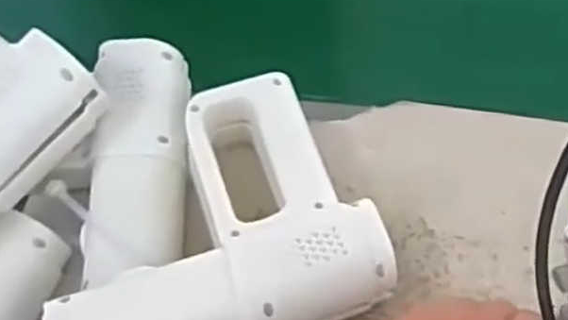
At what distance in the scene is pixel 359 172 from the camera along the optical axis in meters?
0.551

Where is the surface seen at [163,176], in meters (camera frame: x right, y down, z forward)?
(-0.081, 0.012, 0.517)

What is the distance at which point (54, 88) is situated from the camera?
49.8 centimetres

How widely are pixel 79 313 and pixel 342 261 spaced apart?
0.511ft

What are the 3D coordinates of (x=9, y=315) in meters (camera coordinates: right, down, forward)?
(-0.182, 0.106, 0.512)

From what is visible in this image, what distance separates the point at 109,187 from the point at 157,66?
0.108m

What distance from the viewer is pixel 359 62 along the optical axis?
3.594ft

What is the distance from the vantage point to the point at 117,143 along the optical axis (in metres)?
0.541

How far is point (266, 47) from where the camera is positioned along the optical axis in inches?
42.90

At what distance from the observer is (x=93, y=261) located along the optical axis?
50.3 centimetres

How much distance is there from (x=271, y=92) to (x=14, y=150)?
17.3 centimetres

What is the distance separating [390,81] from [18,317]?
2.347ft

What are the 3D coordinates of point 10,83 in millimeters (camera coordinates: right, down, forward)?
(-172, -48, 492)

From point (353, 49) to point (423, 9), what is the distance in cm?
11.9

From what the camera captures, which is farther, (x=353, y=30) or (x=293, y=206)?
(x=353, y=30)

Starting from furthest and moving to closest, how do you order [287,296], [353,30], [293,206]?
[353,30] → [293,206] → [287,296]

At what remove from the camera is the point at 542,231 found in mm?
210

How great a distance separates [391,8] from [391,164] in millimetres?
553

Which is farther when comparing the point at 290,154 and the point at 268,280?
the point at 290,154

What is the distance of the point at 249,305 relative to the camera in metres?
0.435

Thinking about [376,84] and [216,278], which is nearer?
[216,278]

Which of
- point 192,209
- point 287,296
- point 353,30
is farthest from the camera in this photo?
point 353,30

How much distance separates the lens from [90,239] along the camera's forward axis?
0.510 m
